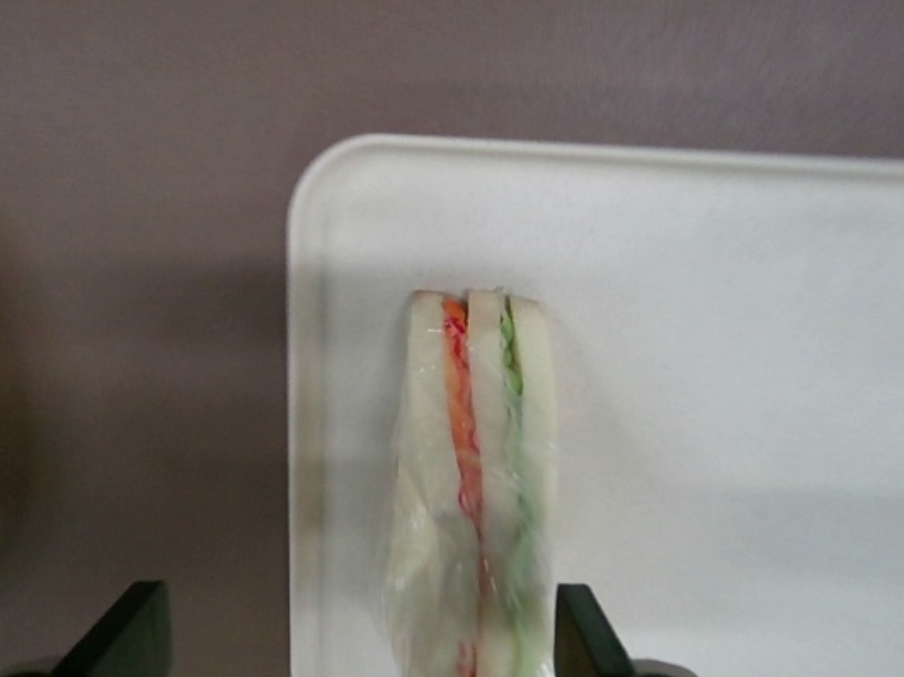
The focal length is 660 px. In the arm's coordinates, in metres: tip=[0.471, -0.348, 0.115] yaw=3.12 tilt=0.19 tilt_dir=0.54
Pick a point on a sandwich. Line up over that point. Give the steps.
Sandwich: at (479, 543)
Where the gripper would land: (402, 505)
Offset right in the image ≈ 0.025 m
Offset up in the image ≈ -0.007 m
Image right, in the arm's axes = (cos(yaw), sin(yaw)) = (cos(3.12), sin(3.12)) = (-1.000, 0.022)
Image up, in the arm's axes = (-sin(yaw), cos(yaw)) = (-0.022, -1.000)
Move = offset right × image right + offset up × image up = 0.025 × (-1.000, 0.022) + (-0.007) × (-0.022, -1.000) = (-0.025, 0.008) m
Target = tip + move = (0.471, -0.348) + (-0.025, 0.008) = (0.446, -0.340) m
Length of the move = √((-0.025)² + 0.008²) = 0.026 m
Lined up before the move (within 0.02 m)? 0.026 ≥ 0.02, so no
